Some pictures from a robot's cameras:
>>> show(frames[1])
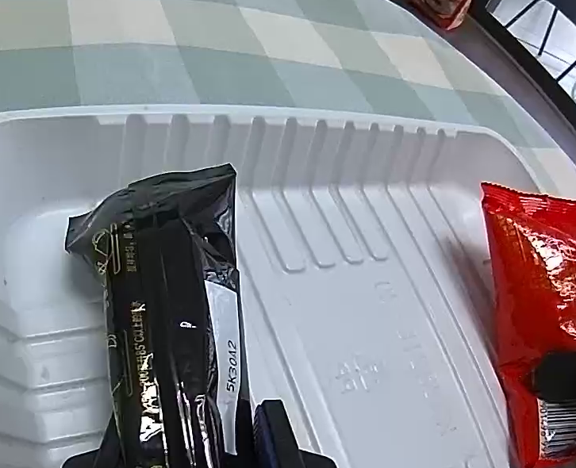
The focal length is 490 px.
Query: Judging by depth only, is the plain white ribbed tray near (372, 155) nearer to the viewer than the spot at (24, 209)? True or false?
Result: False.
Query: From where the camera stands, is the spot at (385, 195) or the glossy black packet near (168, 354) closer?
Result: The glossy black packet near (168, 354).
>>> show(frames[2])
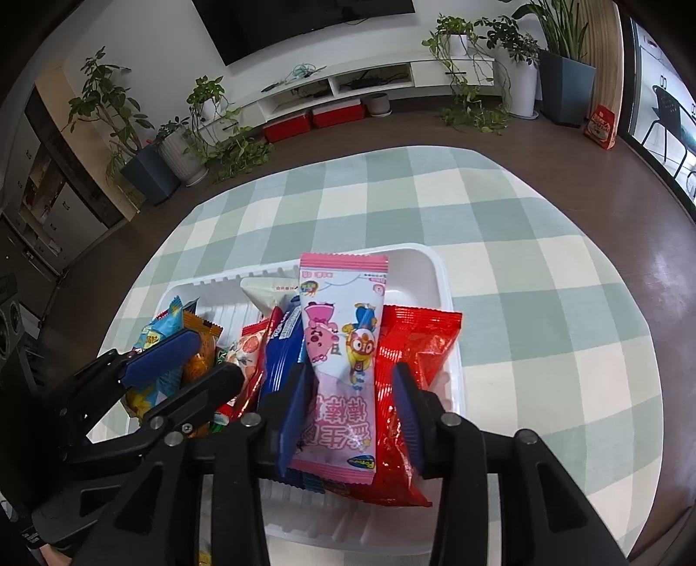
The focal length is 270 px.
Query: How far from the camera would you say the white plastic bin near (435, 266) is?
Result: 6.6 inches.
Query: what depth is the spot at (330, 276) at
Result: 5.2 inches.
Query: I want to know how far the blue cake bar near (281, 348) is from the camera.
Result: 5.7 inches.
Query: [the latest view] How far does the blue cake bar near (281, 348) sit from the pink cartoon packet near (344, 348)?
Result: 1.8 inches.
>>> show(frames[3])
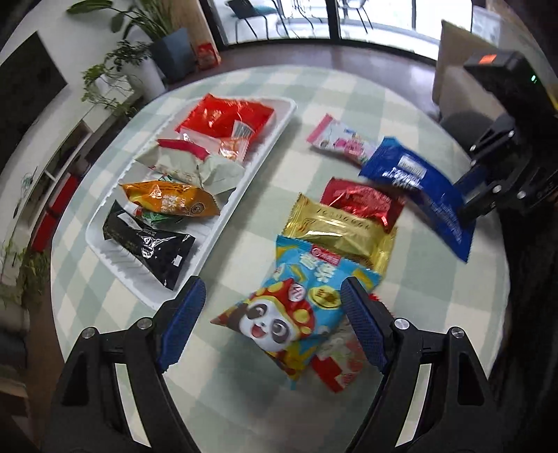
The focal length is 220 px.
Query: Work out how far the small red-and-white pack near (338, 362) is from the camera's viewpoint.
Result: 4.8 inches.
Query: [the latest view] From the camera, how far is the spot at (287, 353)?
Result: 4.4 inches.
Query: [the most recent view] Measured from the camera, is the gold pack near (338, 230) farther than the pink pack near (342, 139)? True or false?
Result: False.
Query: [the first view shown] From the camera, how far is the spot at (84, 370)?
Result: 4.8 inches.
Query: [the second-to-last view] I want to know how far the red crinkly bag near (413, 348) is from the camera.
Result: 5.1 inches.
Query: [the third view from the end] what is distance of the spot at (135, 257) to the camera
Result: 4.3 inches.
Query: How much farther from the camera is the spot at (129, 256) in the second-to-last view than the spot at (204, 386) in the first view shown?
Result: 57.5 inches.
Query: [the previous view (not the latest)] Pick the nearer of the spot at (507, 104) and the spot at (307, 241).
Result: The spot at (307, 241).
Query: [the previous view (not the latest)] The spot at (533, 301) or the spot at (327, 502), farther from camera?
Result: The spot at (533, 301).
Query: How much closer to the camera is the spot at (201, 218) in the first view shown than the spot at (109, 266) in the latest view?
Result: 2.0 inches.
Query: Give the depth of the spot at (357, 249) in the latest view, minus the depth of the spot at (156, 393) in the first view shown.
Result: 2.4 inches.
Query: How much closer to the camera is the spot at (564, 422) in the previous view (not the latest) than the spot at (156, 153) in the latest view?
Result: 5.0 inches.
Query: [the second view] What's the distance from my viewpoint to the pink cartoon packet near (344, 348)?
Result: 4.5 inches.
